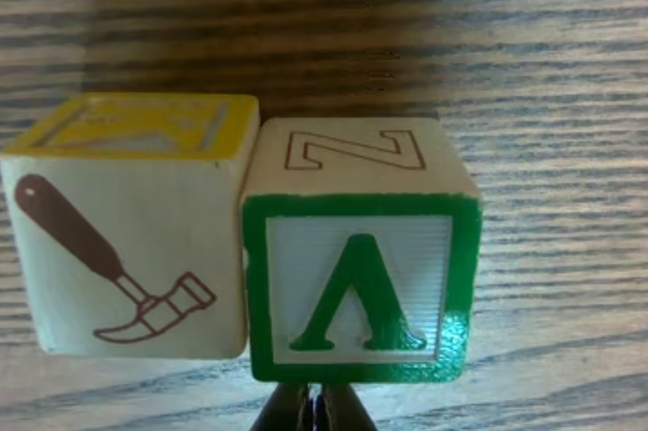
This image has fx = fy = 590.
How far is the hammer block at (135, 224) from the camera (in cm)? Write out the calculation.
True size ~ 2.9 cm
Endpoints: (12, 222), (240, 227)
Size in the image = sqrt((240 - 12)**2 + (227 - 222)**2) = 228 px
Distance from the camera = focal length * true size / size in the image = 590 * 2.9 / 228 = 7.5 cm
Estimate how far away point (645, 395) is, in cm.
12.3
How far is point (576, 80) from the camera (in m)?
0.10
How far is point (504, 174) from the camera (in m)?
0.10
